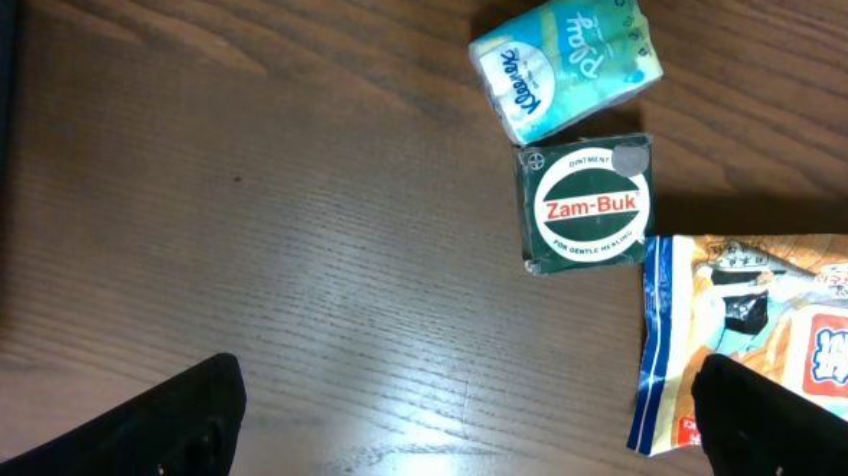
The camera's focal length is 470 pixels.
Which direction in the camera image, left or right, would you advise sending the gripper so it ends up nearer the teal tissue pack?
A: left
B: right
B
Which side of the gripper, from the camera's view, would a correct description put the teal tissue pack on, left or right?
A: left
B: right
B
